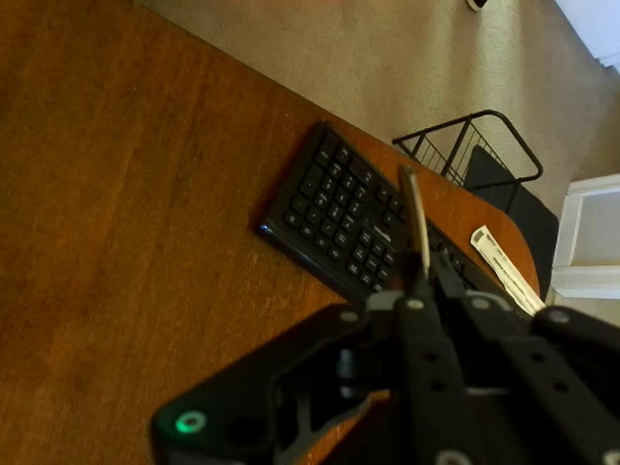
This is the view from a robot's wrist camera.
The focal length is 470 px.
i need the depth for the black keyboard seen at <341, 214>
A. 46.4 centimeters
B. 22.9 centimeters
A.

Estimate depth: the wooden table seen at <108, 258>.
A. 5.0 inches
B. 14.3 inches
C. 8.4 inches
B.

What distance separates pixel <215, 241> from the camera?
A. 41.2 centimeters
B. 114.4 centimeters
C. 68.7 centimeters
A.

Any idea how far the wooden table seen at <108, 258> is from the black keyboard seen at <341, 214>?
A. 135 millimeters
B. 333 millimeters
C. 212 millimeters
C.

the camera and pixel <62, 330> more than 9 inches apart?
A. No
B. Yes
B.

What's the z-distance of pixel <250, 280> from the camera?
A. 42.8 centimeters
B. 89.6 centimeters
A.

